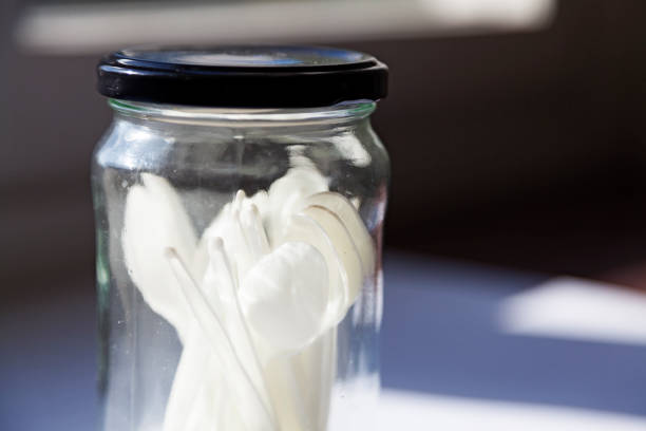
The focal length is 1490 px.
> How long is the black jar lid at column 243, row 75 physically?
approximately 6.9 cm
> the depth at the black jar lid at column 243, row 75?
approximately 35.1 cm
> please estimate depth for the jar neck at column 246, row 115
approximately 36.4 cm
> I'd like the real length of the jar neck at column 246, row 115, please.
approximately 6.3 cm
